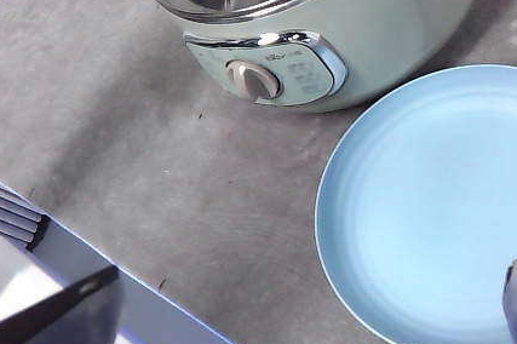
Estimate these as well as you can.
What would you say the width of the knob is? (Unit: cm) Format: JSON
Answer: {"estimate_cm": 4.2}
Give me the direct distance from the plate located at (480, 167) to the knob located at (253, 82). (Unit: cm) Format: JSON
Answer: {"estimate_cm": 16.7}
